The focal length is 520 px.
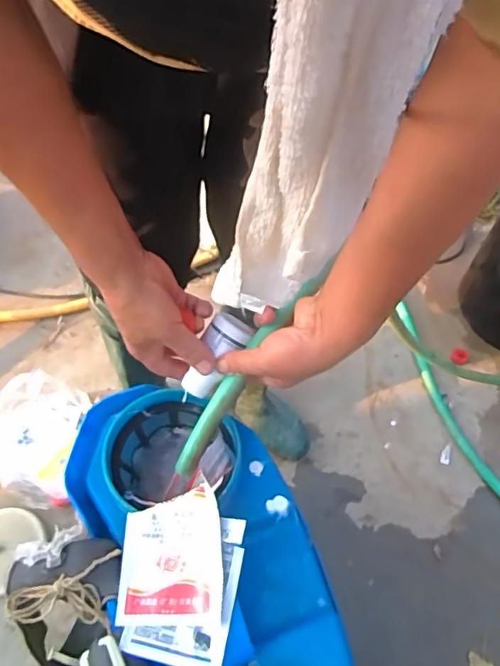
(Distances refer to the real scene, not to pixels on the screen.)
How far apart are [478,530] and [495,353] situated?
39.5 centimetres

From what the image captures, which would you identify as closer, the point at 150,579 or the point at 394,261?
the point at 394,261

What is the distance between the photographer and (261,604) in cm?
44.5

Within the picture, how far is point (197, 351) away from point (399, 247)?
0.199 meters

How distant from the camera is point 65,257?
1226 millimetres

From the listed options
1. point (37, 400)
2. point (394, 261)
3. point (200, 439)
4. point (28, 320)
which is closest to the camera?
point (394, 261)

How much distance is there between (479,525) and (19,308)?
3.343 feet

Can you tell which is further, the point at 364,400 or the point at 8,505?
the point at 364,400

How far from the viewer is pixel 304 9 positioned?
0.148m

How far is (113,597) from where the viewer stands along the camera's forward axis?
414 mm

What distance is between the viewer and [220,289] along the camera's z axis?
0.936ft

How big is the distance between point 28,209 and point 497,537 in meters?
1.249

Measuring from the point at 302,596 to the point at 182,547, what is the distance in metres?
0.118

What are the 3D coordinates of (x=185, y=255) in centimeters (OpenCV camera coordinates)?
(-8.5, -10.2, 68.4)

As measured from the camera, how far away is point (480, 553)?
91.3cm

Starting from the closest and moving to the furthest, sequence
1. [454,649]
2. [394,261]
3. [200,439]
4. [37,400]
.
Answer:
[394,261]
[200,439]
[454,649]
[37,400]

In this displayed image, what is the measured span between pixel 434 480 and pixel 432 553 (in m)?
0.133

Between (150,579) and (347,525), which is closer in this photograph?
(150,579)

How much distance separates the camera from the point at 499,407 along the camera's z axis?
1085 mm

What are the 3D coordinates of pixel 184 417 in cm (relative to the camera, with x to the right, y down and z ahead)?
(-6.9, 8.8, 54.7)

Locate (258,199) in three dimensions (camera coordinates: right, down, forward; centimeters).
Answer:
(0.4, -5.9, 23.1)

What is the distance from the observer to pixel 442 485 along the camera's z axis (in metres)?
0.983

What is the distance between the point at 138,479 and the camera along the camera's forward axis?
1.778 feet
